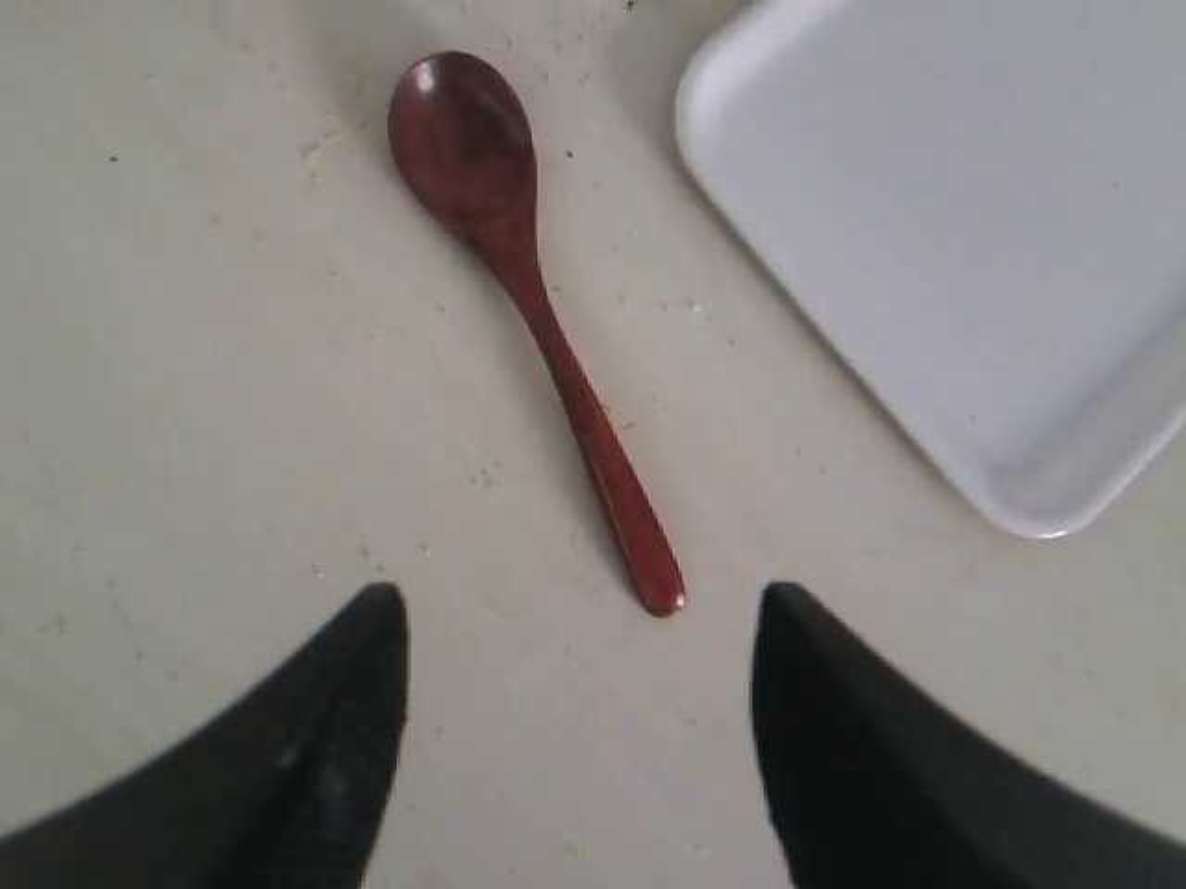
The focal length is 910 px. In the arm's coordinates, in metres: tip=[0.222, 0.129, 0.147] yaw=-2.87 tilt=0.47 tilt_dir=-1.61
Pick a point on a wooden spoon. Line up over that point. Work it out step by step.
Wooden spoon: pixel (458, 128)
Going straight down, the gripper lands at: (495, 552)
Offset right in the image ≈ -0.015 m
Offset up in the image ≈ 0.126 m
Image right, in the arm's axes = (cos(yaw), sin(yaw)) = (cos(-2.87), sin(-2.87)) = (-0.963, -0.268)
Image up, in the arm's axes = (-sin(yaw), cos(yaw)) = (0.268, -0.963)
Move = offset right × image right + offset up × image up = -0.015 × (-0.963, -0.268) + 0.126 × (0.268, -0.963) = (0.048, -0.117) m
Goal = tip + move = (0.222, 0.129) + (0.048, -0.117) = (0.270, 0.012) m
Length of the move = √(0.048² + (-0.117)²) = 0.126 m
Already lined up (within 0.02 m)? 0.126 ≥ 0.02, so no
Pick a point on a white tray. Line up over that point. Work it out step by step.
White tray: pixel (957, 175)
Going straight down, the gripper lands at: (495, 552)
Offset right in the image ≈ 0.156 m
Offset up in the image ≈ 0.130 m
Image right, in the arm's axes = (cos(yaw), sin(yaw)) = (cos(-2.87), sin(-2.87)) = (-0.963, -0.268)
Image up, in the arm's axes = (-sin(yaw), cos(yaw)) = (0.268, -0.963)
Move = offset right × image right + offset up × image up = 0.156 × (-0.963, -0.268) + 0.130 × (0.268, -0.963) = (-0.115, -0.167) m
Goal = tip + move = (0.222, 0.129) + (-0.115, -0.167) = (0.107, -0.038) m
Length of the move = √((-0.115)² + (-0.167)²) = 0.203 m
Already lined up (within 0.02 m)? 0.203 ≥ 0.02, so no
